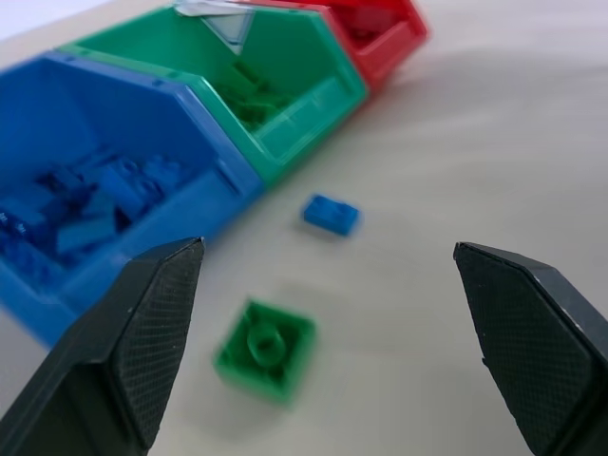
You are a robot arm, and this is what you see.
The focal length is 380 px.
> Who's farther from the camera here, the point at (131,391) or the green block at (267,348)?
The green block at (267,348) is more distant.
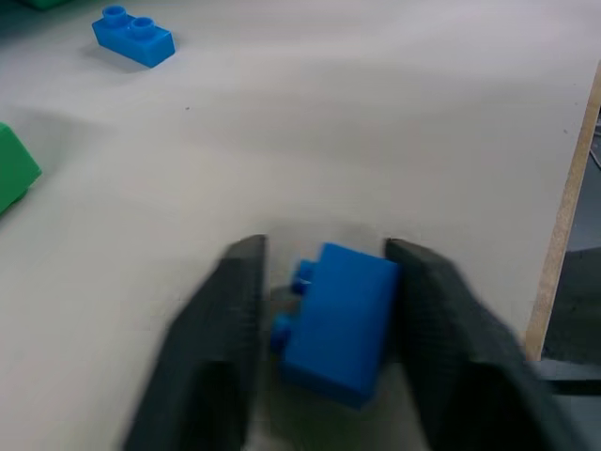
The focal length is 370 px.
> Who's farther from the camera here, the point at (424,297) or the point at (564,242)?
The point at (564,242) is more distant.
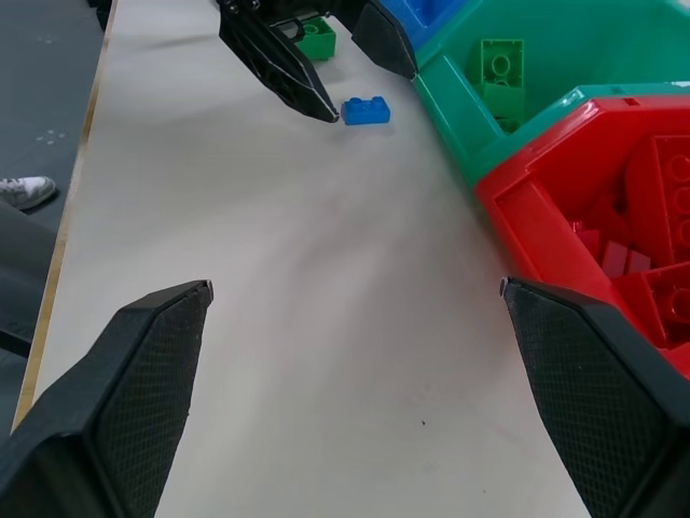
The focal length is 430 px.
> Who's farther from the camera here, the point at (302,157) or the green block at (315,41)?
The green block at (315,41) is more distant.
